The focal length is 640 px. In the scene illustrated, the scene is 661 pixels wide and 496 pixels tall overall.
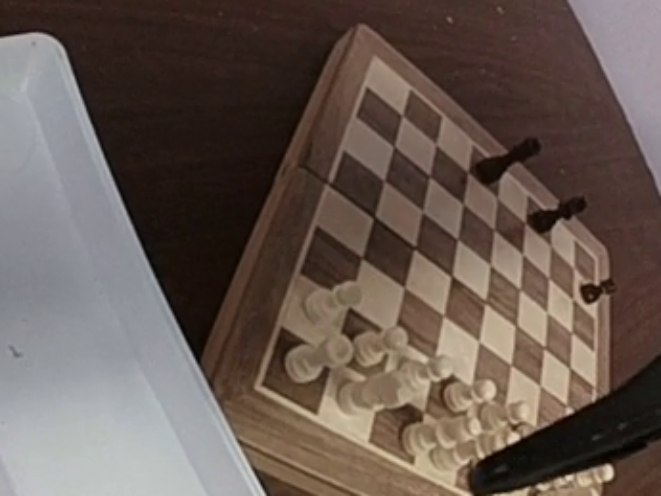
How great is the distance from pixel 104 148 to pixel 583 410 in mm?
249

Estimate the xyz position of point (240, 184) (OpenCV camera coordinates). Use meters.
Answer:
(-0.047, -0.033, 0.336)

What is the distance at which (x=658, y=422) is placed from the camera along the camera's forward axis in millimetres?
116

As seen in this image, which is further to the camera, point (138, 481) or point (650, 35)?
point (650, 35)

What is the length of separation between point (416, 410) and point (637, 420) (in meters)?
0.209

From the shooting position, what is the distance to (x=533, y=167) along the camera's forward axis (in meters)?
0.538

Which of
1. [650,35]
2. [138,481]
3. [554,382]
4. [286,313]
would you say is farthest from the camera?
[650,35]

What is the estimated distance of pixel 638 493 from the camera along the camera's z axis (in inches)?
18.44

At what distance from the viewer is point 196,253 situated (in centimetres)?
30.4

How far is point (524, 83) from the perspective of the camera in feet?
1.944

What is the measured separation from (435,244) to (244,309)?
140 mm

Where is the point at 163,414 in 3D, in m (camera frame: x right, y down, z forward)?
(-0.071, 0.069, 0.260)

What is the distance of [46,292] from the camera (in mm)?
249

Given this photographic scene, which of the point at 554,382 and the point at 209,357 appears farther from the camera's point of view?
the point at 554,382

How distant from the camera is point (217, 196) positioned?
0.324m

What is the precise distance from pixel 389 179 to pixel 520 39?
350mm

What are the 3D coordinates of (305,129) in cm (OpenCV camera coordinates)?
(-1.4, -6.5, 35.1)

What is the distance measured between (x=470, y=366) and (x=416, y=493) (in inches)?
3.38

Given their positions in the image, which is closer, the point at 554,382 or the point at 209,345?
the point at 209,345

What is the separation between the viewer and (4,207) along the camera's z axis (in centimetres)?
24.9

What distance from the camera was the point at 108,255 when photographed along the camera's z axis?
0.254 meters

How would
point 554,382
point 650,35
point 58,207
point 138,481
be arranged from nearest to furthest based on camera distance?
point 138,481 → point 58,207 → point 554,382 → point 650,35

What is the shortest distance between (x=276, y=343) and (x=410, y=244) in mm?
113
